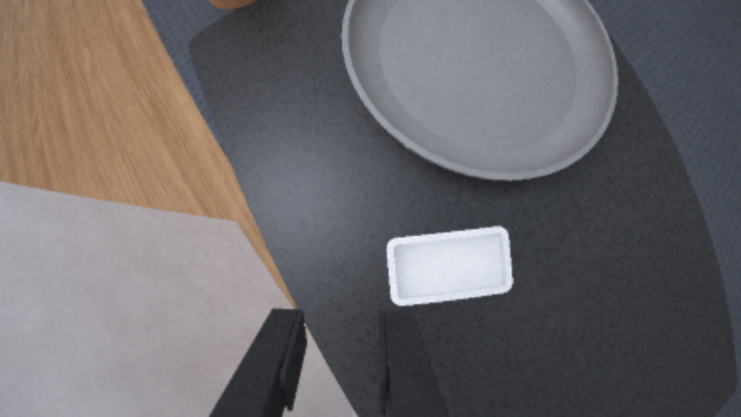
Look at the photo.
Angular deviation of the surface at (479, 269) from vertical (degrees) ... 90
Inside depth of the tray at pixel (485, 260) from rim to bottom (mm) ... 8
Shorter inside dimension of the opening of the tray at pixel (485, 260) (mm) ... 30
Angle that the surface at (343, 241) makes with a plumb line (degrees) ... 90
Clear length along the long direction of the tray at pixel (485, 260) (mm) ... 62
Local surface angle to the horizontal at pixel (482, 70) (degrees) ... 0
